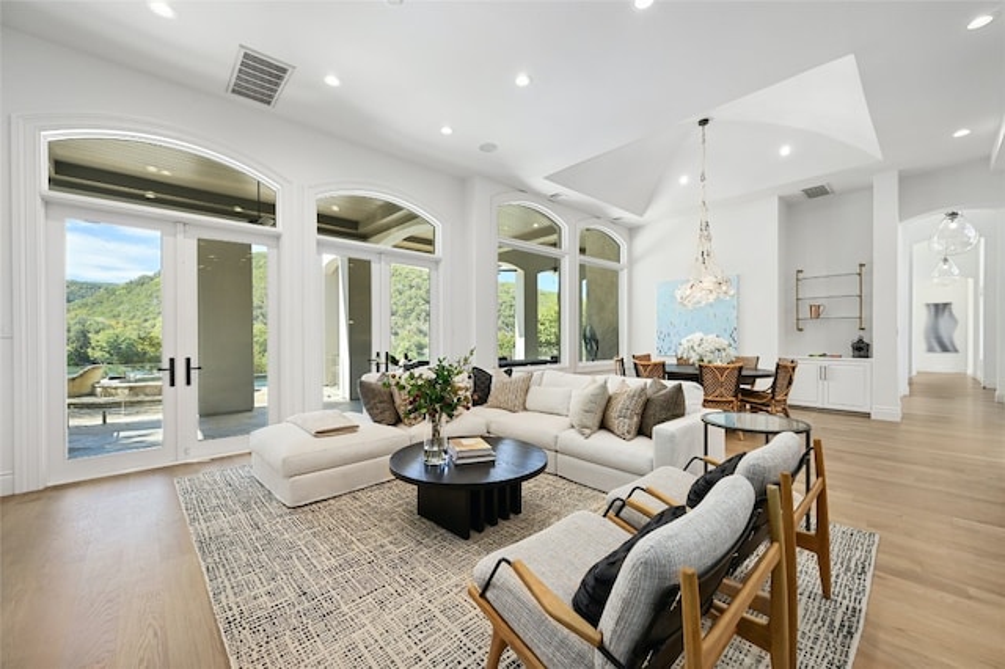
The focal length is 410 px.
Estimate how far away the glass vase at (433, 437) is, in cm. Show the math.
Edges: (435, 414), (435, 466)
Physical span ≈ 36.9 cm
Span in the image = 466 − 414 = 52 px
Distance from the camera = focal length × physical span / span in the image = 410 × 36.9 / 52 = 290.9 cm
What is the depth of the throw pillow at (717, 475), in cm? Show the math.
Edges: (685, 505), (746, 453)
Physical span ≈ 33.5 cm
Span in the image = √((746 − 685)² + (505 − 453)²) = 80 px
Distance from the camera = focal length × physical span / span in the image = 410 × 33.5 / 80 = 171.7 cm
